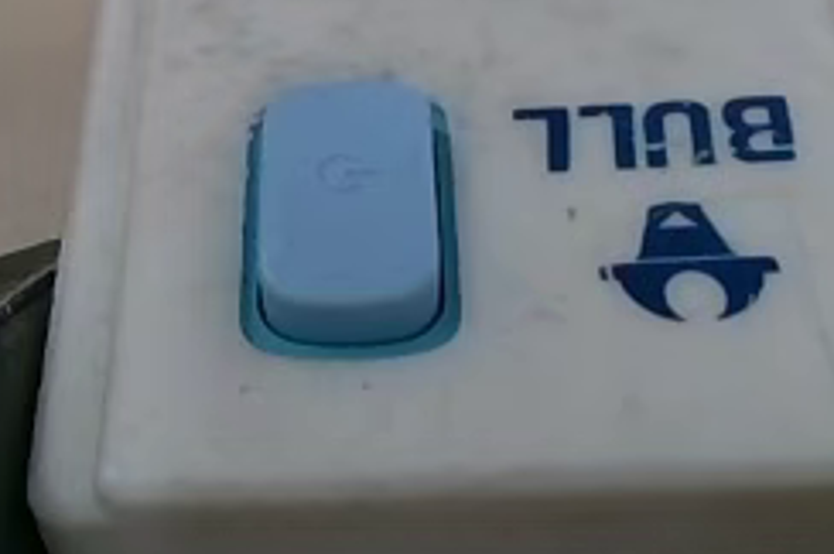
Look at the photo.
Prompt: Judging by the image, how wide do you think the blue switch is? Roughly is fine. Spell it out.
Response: one centimetre

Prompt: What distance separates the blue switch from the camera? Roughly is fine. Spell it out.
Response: eight centimetres

